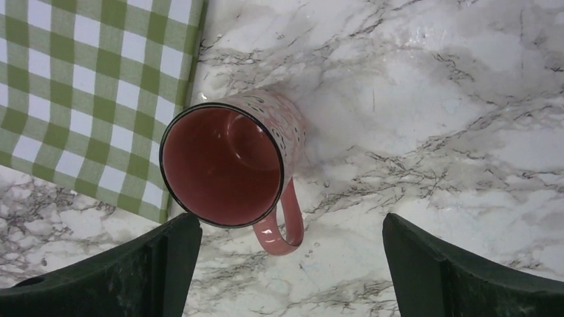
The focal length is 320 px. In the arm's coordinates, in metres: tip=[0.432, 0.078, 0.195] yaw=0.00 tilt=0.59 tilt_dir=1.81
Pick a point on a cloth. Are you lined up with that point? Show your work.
Cloth: at (91, 59)
Going straight down, the gripper lands at: (324, 145)
Offset right in the image ≈ -0.234 m
Offset up in the image ≈ 0.085 m
Image right, in the arm's axes = (cos(yaw), sin(yaw)) = (cos(0.00), sin(0.00)) = (1.000, 0.000)
Image up, in the arm's axes = (-sin(yaw), cos(yaw)) = (0.000, 1.000)
Move = offset right * image right + offset up * image up = -0.234 * (1.000, 0.000) + 0.085 * (0.000, 1.000) = (-0.234, 0.085) m
Target = tip + move = (0.432, 0.078) + (-0.234, 0.085) = (0.198, 0.163) m
Distance to move = sqrt((-0.234)^2 + 0.085^2) = 0.249 m
Lined up (within 0.02 m)? 0.249 >= 0.02, so no
